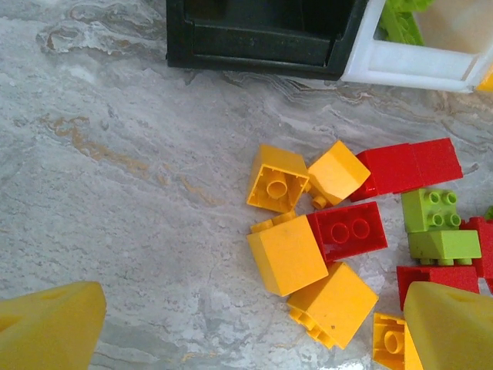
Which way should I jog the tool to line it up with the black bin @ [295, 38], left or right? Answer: right
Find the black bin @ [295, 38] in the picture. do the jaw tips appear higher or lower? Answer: lower
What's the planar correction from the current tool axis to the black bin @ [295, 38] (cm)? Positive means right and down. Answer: 2.6, -7.4
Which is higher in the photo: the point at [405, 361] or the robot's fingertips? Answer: the robot's fingertips
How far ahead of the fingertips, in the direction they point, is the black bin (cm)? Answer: 14.7
